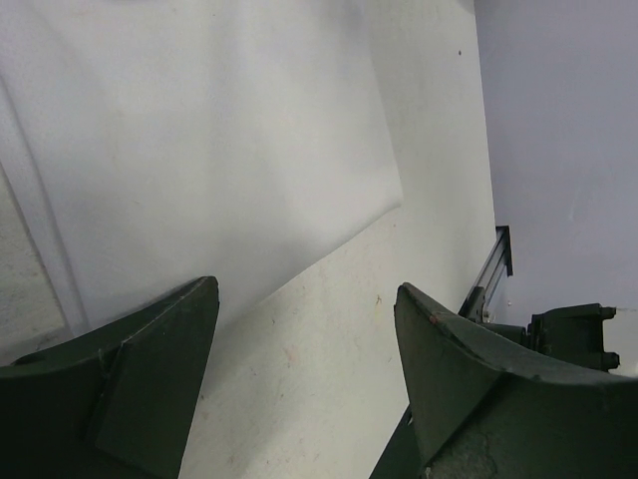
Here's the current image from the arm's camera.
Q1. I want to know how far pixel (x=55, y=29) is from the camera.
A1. roughly 0.110 meters

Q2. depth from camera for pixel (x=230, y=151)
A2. roughly 0.165 meters

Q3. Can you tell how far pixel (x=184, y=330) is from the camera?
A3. roughly 0.115 meters

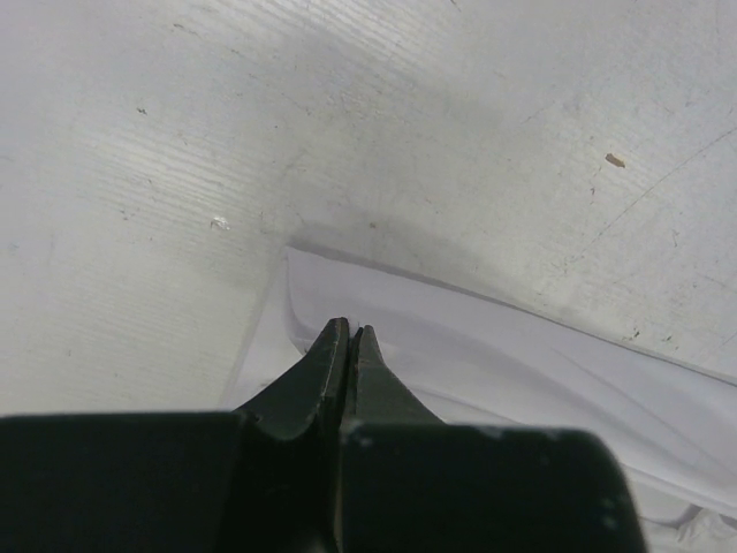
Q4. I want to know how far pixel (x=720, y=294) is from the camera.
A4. roughly 0.267 meters

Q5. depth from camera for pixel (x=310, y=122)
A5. roughly 0.196 meters

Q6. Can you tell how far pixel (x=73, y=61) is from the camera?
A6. roughly 0.174 meters

